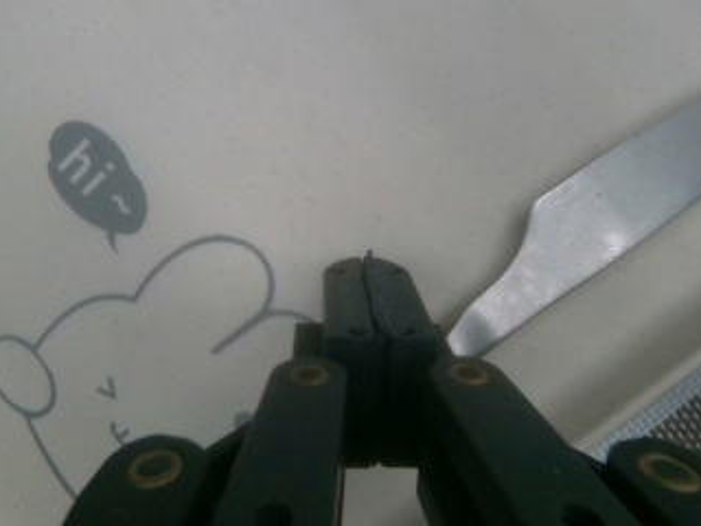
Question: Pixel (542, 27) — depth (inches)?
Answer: 4.6in.

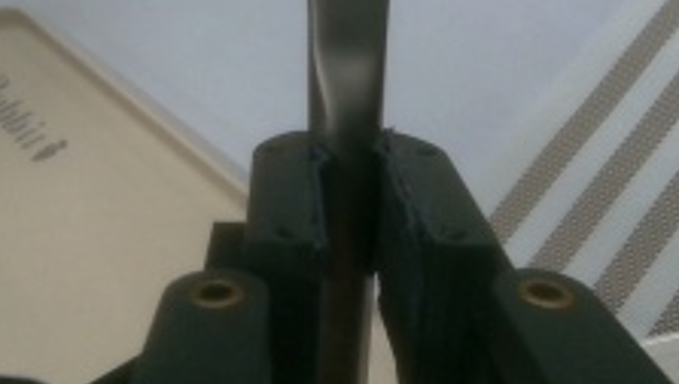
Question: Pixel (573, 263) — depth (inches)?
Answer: 10.2in.

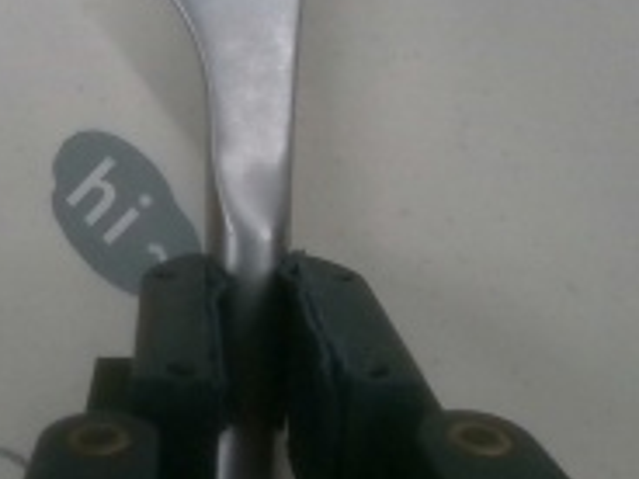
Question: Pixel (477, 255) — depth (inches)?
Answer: 4.9in.

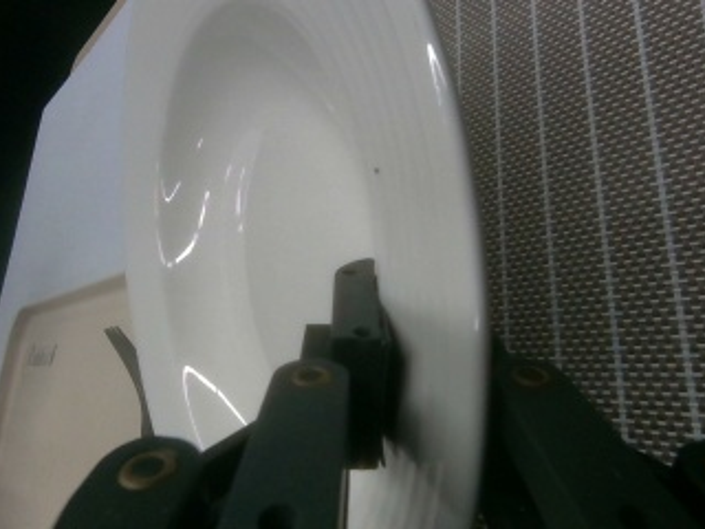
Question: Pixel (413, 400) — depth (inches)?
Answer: 3.0in.

